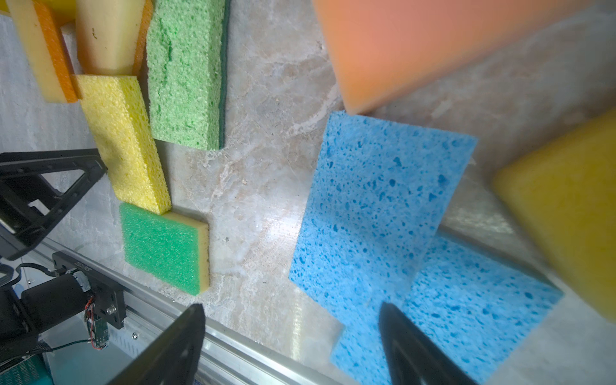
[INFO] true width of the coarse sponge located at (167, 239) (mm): 72
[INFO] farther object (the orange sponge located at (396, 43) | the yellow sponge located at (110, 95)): yellow sponge
